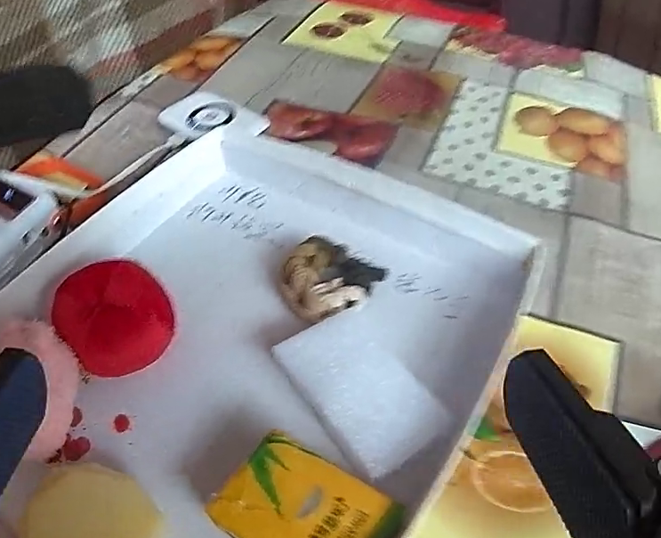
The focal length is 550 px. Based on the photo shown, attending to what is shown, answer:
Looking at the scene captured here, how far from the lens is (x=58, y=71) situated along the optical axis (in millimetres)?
116

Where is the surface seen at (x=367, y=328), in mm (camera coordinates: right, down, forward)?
(20, 32, 296)

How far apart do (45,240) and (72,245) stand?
0.193 feet

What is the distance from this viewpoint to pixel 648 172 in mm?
416

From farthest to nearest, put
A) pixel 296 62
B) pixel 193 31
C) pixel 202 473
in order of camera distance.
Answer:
pixel 193 31, pixel 296 62, pixel 202 473

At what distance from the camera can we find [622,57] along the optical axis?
624mm

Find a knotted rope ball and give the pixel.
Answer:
(326, 281)

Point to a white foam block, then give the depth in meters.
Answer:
[361, 406], 0.264 meters

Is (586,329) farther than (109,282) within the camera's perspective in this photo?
Yes

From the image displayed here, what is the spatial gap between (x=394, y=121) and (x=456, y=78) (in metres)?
0.10

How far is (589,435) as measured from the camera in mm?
86

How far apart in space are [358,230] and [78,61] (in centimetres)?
41.9

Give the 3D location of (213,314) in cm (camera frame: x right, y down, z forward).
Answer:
(-7.0, 2.8, 32.4)

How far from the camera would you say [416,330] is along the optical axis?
317mm

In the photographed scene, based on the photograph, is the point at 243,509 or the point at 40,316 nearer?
the point at 243,509

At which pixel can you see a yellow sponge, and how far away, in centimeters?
[90, 526], 20.9 centimeters

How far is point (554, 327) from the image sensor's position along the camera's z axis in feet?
1.05

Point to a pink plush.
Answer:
(45, 353)

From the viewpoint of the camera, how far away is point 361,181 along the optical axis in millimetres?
361

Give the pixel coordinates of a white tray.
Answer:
(512, 304)

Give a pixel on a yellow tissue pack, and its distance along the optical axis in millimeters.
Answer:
(303, 517), 216 millimeters

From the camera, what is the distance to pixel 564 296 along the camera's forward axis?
33.7 centimetres

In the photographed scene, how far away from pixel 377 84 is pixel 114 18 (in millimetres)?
322
